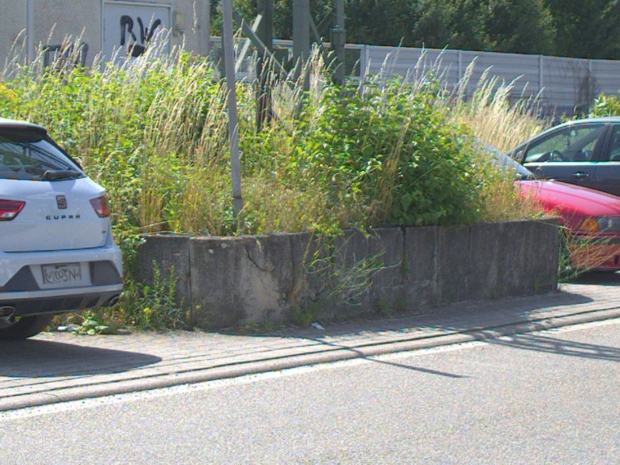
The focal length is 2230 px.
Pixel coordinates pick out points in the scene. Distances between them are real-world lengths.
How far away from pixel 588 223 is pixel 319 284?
5.66m

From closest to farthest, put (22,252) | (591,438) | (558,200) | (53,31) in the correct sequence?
1. (591,438)
2. (22,252)
3. (558,200)
4. (53,31)

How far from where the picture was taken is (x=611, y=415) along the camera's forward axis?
1178 cm

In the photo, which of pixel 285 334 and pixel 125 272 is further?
pixel 285 334

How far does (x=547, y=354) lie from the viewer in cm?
1491

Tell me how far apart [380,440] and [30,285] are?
251cm

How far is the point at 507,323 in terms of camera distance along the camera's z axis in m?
16.2

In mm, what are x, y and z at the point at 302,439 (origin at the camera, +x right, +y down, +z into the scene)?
(-35, 982, 10656)

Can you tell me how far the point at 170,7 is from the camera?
23.9m

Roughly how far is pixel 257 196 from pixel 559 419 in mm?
3994

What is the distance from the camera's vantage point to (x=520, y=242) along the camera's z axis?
17252 mm

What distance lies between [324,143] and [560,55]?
179 ft

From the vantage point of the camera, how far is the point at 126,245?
13.1 metres

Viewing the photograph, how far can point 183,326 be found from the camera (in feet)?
47.7

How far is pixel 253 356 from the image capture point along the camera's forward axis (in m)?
13.5

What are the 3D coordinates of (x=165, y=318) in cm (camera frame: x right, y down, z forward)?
(-92, 55, 1424)

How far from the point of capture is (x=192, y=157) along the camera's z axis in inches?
652

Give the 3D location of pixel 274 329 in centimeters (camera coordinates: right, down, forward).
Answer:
(-23, 62, 1444)

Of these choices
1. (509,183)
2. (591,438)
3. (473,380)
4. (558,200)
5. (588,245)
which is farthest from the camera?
(558,200)

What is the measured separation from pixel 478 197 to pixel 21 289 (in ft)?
16.4

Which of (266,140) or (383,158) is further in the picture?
(266,140)

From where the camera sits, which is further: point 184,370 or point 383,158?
point 383,158

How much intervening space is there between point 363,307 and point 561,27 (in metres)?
61.0
